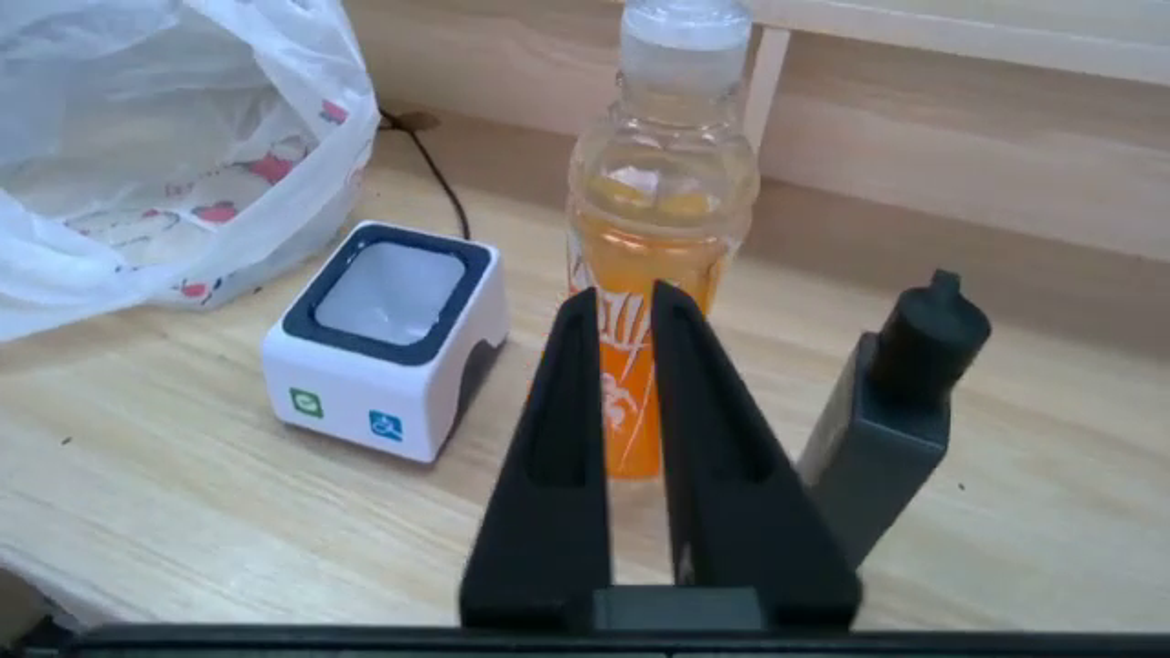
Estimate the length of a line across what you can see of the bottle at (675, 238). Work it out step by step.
Physical span ~ 6.1 cm
Edge pixels: (569, 238), (741, 238)
Apparent span = 741 - 569 = 172 px
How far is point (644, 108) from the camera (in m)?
0.184
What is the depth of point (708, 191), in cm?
19.3
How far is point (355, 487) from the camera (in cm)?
31.5
